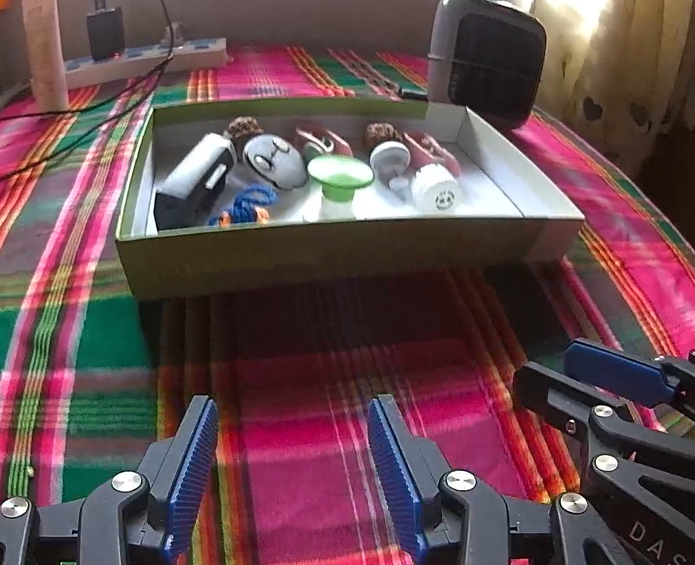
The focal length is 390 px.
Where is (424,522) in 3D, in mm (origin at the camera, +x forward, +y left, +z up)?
(68, -17, -47)

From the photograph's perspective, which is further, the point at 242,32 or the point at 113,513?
the point at 242,32

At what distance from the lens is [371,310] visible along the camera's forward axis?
17.2cm

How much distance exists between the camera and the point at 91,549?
0.045m

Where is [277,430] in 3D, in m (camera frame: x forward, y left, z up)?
(0.127, 0.023, -0.051)

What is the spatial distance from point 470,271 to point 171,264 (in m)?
0.145

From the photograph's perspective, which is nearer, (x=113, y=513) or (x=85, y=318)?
(x=113, y=513)

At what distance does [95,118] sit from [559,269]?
38.7 centimetres

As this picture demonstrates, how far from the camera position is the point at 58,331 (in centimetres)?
13.5

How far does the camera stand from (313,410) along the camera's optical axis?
135 millimetres

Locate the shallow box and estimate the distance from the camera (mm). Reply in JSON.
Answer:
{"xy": [331, 254], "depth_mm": 163}

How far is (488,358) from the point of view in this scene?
164 millimetres

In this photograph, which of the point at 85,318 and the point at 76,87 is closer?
the point at 85,318

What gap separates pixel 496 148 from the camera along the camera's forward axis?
0.265 meters

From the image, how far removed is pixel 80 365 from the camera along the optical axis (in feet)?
0.418

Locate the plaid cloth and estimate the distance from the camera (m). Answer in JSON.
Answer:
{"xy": [37, 356], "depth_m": 0.125}

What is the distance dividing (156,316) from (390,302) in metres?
0.103

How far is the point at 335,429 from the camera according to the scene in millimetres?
131

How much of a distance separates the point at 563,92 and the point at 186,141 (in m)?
0.785
